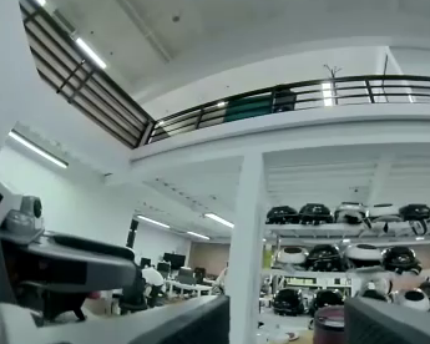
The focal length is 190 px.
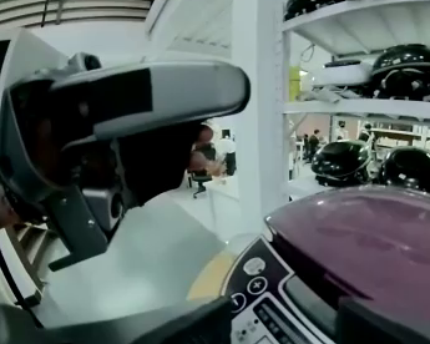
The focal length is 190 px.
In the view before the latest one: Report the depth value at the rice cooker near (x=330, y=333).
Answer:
0.51 m.
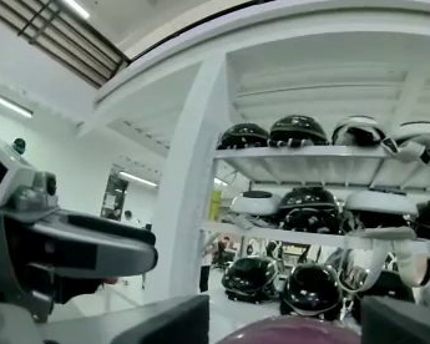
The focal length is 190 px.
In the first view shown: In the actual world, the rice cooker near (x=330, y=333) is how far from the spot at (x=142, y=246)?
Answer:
7.19 m.
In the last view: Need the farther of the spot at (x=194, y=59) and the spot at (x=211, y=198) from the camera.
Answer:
The spot at (x=194, y=59).
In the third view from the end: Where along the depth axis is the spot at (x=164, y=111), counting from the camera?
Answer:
5.69 m.
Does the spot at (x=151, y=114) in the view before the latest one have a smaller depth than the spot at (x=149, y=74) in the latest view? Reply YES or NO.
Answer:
YES.
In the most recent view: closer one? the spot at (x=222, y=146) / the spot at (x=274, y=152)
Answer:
The spot at (x=274, y=152).
